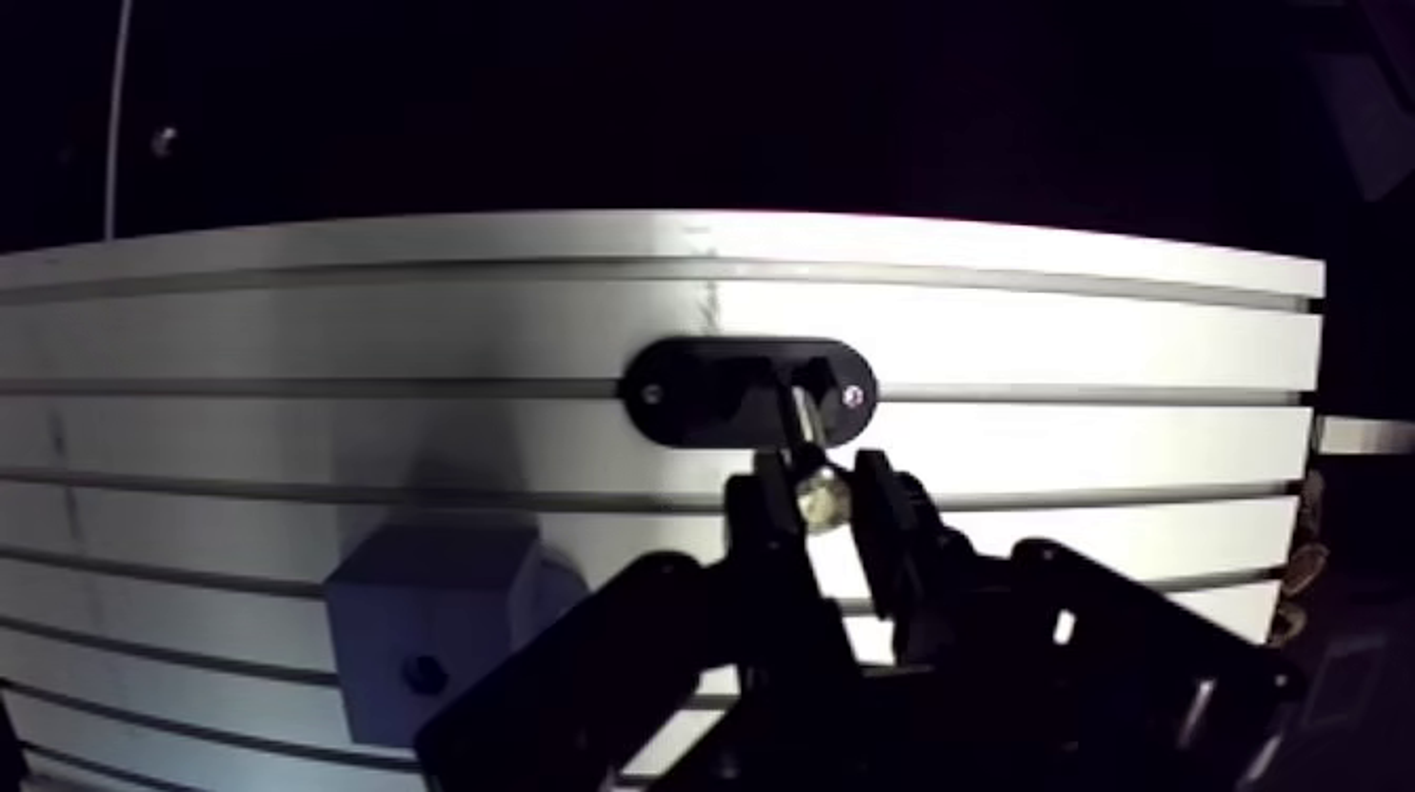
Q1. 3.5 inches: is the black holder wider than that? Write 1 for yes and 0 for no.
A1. 0

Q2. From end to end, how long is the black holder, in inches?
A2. 4.2 inches.

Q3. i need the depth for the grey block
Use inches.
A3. 11.0 inches.

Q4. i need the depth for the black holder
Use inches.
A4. 12.6 inches.

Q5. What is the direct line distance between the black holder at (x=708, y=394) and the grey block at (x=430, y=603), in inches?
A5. 5.3 inches.

